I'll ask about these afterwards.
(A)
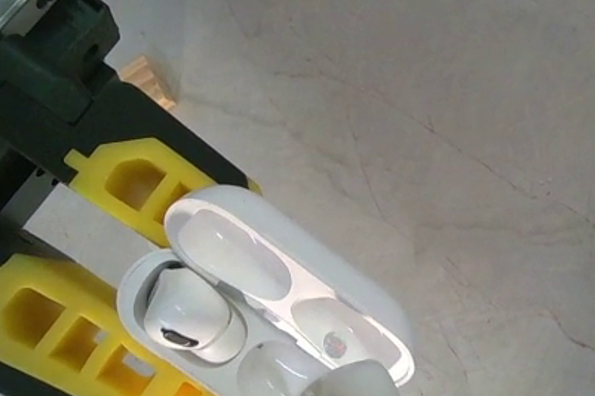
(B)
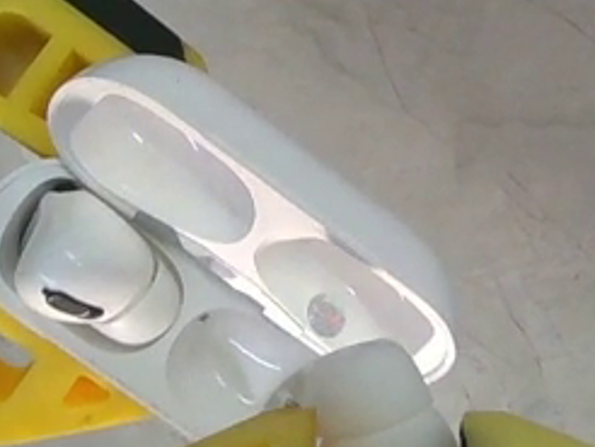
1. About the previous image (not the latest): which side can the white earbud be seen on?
Left
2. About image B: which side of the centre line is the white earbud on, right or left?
Left
